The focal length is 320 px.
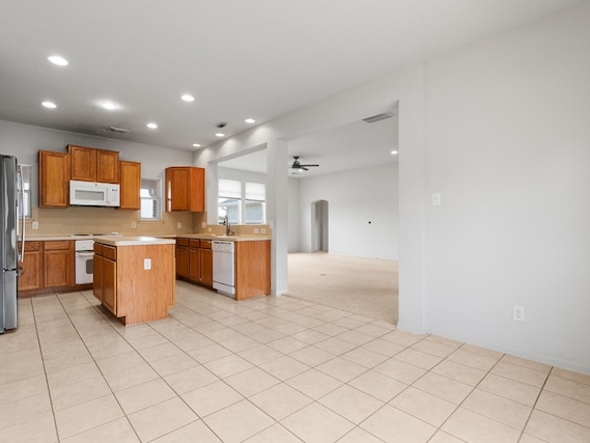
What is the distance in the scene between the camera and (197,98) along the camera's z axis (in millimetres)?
4187

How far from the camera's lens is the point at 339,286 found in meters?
5.72

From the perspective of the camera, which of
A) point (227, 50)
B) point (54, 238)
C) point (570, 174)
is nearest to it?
point (570, 174)

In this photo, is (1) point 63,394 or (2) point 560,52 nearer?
(1) point 63,394

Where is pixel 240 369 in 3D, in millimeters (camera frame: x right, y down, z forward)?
(-428, 1148, 2439)

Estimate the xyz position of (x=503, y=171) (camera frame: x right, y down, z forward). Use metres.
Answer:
(1.83, -0.44, 2.86)

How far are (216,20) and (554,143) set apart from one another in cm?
293

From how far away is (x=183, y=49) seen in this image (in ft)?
9.88

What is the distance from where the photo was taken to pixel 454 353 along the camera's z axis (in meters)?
2.84

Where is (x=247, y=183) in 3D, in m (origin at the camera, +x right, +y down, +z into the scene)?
(-1.68, -1.34, 11.02)

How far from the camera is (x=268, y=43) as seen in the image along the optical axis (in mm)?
2948

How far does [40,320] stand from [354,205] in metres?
8.95

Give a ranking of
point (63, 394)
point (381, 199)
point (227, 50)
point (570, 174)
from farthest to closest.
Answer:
point (381, 199), point (227, 50), point (570, 174), point (63, 394)

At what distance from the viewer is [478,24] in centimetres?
272

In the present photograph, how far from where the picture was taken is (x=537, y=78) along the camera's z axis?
107 inches

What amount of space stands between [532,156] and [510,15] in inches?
45.1

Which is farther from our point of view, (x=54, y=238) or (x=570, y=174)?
(x=54, y=238)

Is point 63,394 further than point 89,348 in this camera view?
No

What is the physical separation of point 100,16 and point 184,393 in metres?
2.95

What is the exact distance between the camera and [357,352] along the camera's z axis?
2818mm

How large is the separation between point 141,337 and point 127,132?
13.2 feet

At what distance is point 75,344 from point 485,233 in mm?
3939

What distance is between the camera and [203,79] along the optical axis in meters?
3.65
